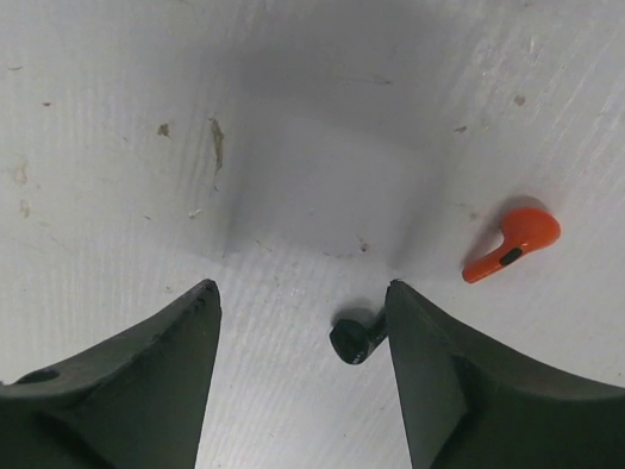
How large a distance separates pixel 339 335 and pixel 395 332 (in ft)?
0.12

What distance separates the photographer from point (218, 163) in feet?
0.46

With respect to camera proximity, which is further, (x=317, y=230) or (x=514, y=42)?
(x=317, y=230)

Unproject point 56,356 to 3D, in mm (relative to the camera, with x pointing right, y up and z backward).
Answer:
(-107, -51, -191)

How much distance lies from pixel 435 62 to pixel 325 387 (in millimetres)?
130

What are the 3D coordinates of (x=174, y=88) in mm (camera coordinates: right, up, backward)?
(-39, 41, -130)

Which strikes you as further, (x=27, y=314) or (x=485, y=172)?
(x=27, y=314)

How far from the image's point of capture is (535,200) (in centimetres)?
14.1

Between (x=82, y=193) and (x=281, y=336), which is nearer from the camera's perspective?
(x=82, y=193)

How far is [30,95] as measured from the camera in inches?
5.27

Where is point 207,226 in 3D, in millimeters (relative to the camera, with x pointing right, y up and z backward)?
(-35, 3, -153)

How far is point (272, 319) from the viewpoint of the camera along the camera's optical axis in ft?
0.57

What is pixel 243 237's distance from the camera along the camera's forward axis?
0.15 metres

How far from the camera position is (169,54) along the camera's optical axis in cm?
12.5

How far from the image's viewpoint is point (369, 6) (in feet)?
0.38

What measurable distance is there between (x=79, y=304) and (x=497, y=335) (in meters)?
0.16

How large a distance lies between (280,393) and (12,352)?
0.11 m

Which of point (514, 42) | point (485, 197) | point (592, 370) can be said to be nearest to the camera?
point (514, 42)

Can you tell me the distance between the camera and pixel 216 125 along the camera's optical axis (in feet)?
0.44

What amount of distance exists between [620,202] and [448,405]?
0.10 m

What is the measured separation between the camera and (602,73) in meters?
0.12

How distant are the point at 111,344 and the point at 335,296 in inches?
3.46

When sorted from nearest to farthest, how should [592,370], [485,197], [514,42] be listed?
[514,42] < [485,197] < [592,370]
